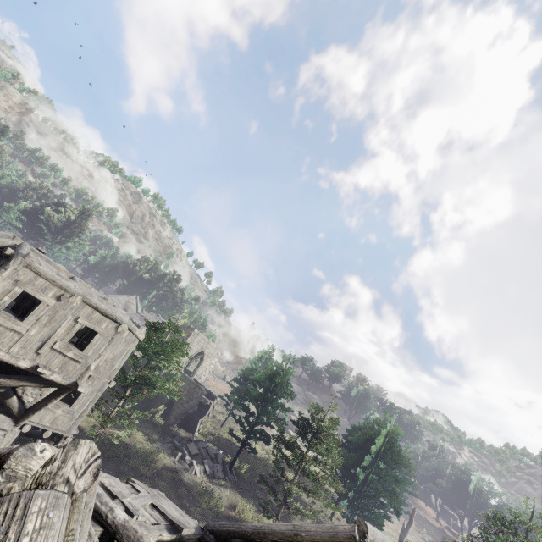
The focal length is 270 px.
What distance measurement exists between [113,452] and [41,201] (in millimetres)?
56179

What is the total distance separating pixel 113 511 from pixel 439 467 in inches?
3175

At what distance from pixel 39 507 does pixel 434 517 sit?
8569 cm

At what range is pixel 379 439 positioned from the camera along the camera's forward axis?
23719mm

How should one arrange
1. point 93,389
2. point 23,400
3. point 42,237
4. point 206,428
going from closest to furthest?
point 23,400
point 93,389
point 206,428
point 42,237

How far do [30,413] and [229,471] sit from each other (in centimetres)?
1819

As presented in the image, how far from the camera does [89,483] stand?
196 centimetres

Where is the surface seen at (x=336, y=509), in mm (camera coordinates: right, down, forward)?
(3875, 14075, 16000)

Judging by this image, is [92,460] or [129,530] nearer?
[92,460]

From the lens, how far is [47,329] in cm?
1021

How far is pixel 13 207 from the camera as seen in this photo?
165 feet

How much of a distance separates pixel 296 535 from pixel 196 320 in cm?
6948

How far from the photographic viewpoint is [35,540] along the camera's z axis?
154cm

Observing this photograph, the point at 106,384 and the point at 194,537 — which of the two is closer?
the point at 194,537

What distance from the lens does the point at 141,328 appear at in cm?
1522

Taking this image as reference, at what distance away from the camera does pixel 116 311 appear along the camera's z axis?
1190 cm

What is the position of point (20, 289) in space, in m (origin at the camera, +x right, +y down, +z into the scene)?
(-8.78, 0.64, 9.51)

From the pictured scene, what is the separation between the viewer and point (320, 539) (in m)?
7.74

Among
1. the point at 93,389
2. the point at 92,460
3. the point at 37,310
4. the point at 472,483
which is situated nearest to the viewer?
the point at 92,460

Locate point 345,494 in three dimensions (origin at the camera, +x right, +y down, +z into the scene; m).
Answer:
(6.58, 19.66, 23.78)

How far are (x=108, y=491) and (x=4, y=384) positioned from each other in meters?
5.83

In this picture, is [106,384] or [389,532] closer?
[106,384]

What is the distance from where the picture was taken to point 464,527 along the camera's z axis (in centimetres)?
6781
